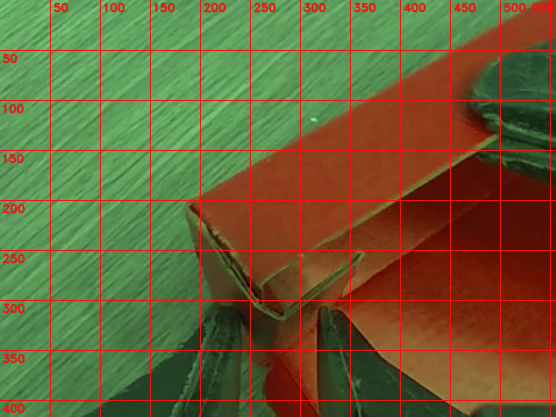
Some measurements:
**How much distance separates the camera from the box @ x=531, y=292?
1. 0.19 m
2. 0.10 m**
1

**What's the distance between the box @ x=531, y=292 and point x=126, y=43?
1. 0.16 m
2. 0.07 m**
1

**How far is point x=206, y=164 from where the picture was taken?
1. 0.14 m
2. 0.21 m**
2

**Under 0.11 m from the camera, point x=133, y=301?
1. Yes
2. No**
2

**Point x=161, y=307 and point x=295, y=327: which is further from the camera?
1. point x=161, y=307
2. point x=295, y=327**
1

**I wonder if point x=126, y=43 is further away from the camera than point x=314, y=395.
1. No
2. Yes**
2

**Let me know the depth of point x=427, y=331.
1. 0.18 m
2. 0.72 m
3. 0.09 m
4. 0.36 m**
1

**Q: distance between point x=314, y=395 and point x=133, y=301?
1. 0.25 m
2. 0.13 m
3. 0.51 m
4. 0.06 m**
4

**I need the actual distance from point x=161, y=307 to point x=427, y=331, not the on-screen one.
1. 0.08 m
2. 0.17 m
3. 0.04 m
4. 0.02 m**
1

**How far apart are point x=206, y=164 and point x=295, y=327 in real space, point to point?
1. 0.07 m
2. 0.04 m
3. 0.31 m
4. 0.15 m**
1

